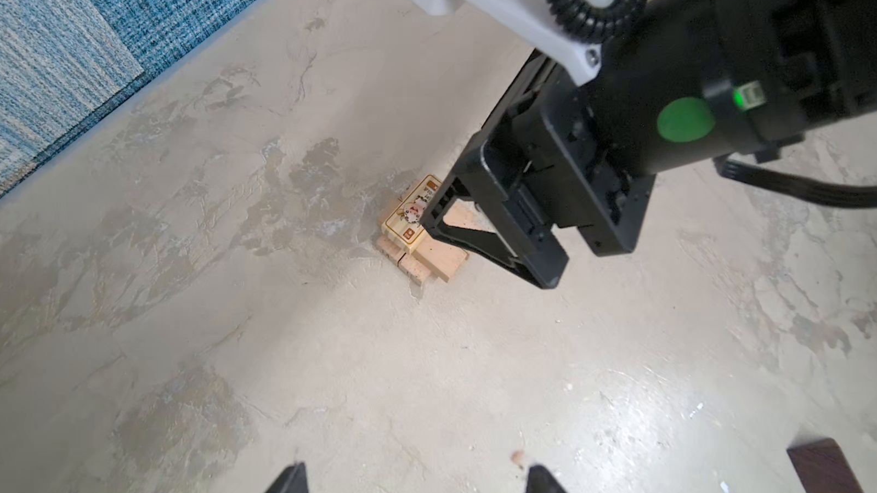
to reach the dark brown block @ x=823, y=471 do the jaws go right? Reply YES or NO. YES
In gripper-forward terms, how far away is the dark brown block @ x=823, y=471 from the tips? 10.1 cm
